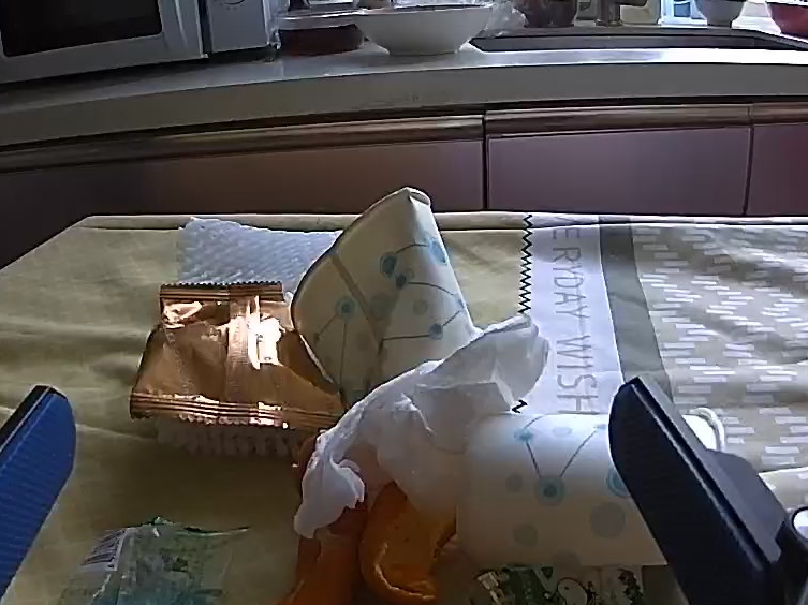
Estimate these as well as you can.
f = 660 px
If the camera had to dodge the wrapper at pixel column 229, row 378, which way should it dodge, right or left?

right

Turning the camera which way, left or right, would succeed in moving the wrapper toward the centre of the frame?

left

